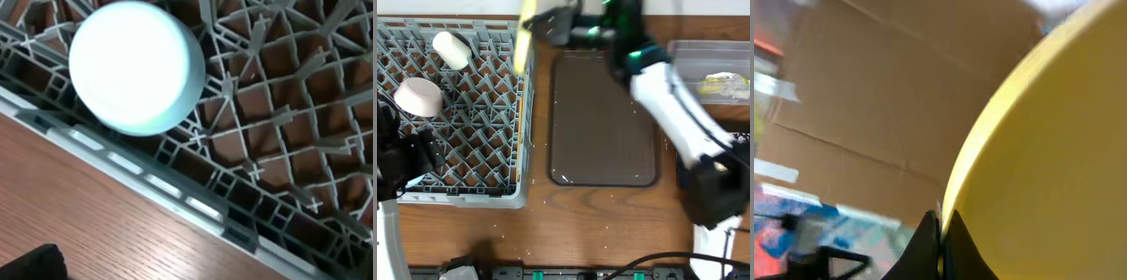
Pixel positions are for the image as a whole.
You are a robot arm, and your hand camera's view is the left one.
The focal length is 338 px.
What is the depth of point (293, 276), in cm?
25.7
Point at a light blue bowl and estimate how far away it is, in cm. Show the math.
Location: (136, 65)
Edges: (87, 18), (185, 116)
Span in the image = √((185 − 87)² + (116 − 18)²) = 139 px
Real span ≈ 11.1 cm
Depth = focal length × real span ÷ span in the image = 338 × 11.1 ÷ 139 = 27.0 cm
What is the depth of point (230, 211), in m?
0.34
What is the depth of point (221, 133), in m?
0.35
